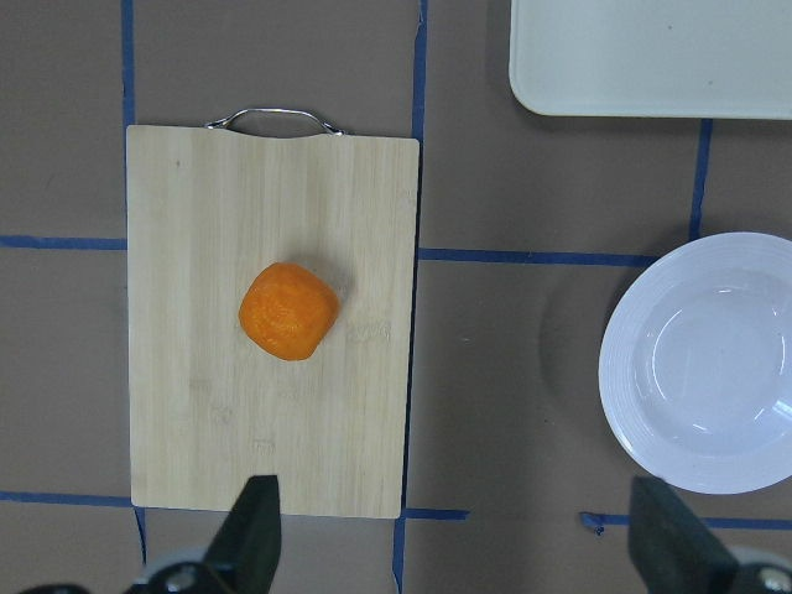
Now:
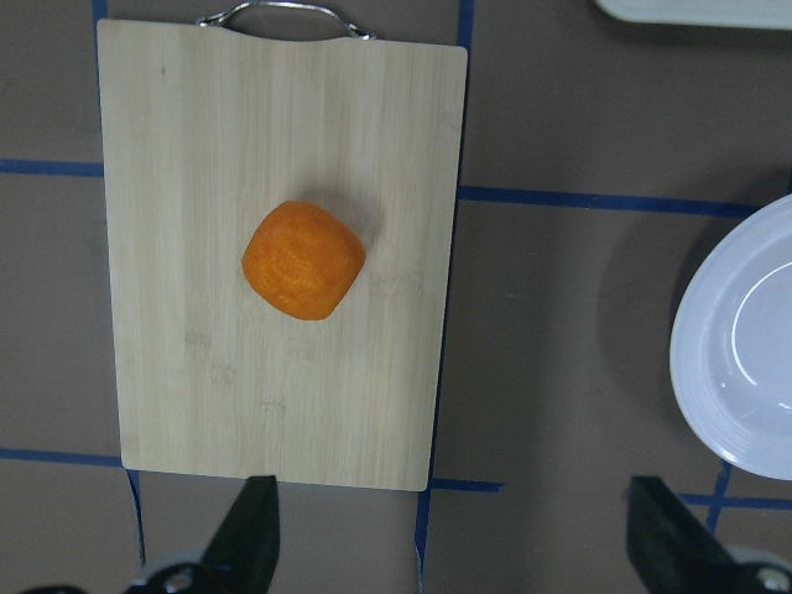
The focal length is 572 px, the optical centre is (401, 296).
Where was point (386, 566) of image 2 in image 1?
out of view
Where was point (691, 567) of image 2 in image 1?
on the gripper
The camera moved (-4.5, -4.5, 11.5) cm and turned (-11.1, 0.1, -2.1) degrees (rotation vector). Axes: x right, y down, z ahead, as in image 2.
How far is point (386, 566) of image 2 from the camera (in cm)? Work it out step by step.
Match in image 1: out of view, so can't triangulate
Depth ≈ 47.1 cm
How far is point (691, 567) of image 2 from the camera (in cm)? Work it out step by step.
Match in image 1: it moves with the camera, so can't triangulate
Depth ≈ 11.5 cm
